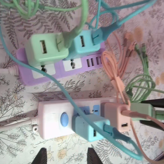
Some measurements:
Query: Give the along-axis distance from the fingertip plane to the blue charger at (89, 126). Report lengths in m.
Result: 0.05 m.
Query: Along the line the hand is pointing, how far ahead of the fingertips does the white power strip at (52, 121) lie, in m?
Result: 0.07 m.
Query: In the left-right direction, how far is the white power strip at (52, 121) from the fingers, in m?
Result: 0.02 m left.
